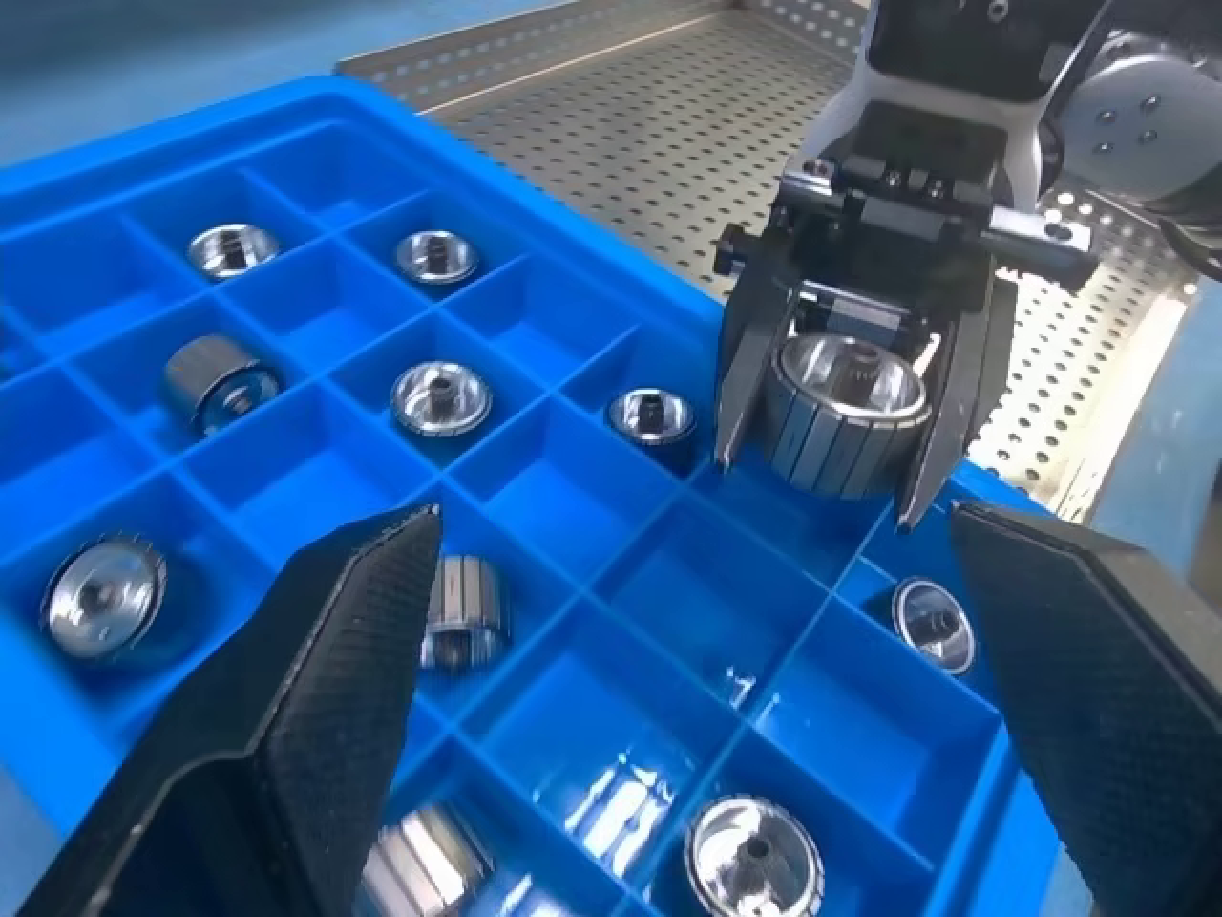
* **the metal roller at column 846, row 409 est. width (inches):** 1.4
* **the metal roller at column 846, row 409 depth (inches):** 6.5
